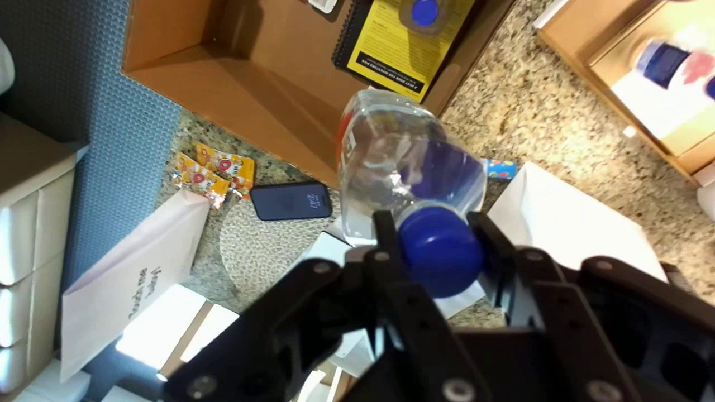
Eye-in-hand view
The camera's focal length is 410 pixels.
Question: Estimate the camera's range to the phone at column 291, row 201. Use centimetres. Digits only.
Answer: 75.2

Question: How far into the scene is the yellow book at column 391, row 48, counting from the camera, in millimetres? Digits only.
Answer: 657

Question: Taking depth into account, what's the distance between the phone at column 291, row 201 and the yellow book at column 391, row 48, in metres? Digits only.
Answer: 0.317

